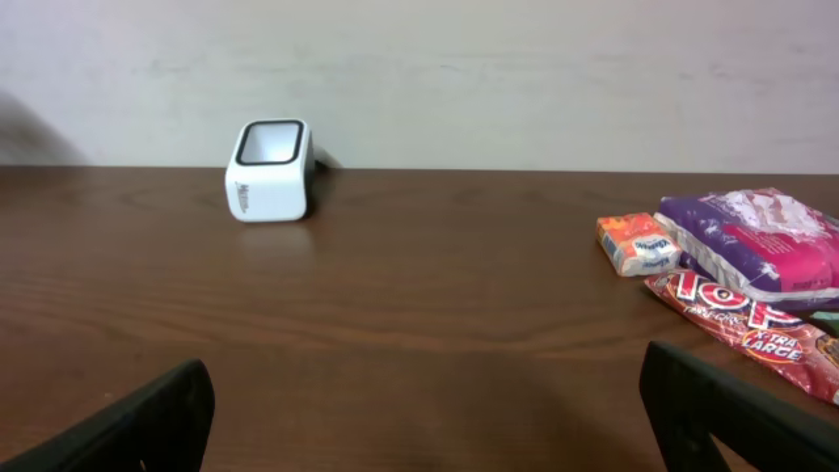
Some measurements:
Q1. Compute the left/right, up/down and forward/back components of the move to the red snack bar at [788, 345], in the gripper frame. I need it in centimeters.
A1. Right 26.0 centimeters, then down 12.2 centimeters, then forward 16.7 centimeters

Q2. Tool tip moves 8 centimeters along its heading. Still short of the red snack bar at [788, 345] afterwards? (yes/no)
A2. Yes

